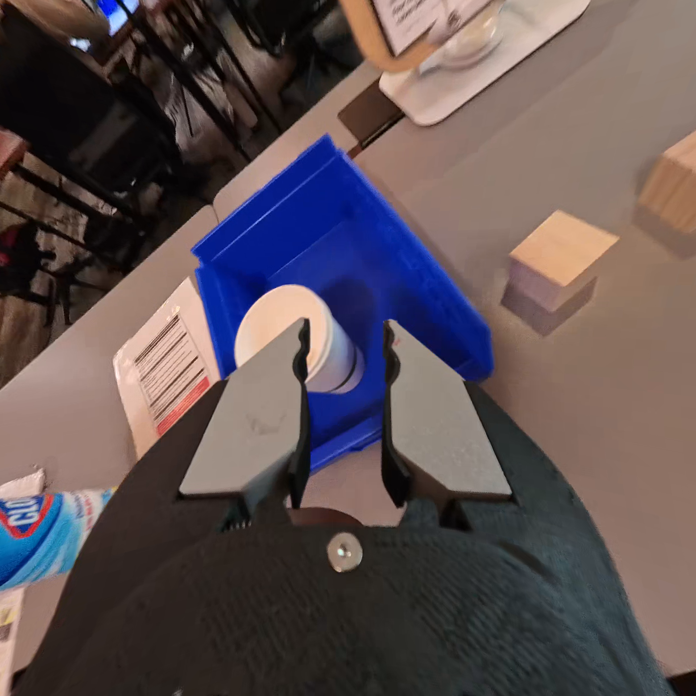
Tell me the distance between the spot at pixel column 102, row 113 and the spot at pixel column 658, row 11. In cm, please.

199.5 centimeters

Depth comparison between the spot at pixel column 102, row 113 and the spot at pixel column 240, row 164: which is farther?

the spot at pixel column 240, row 164

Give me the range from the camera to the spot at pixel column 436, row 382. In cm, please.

9.4 centimeters

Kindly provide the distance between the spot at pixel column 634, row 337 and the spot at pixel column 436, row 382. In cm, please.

25.0 centimeters

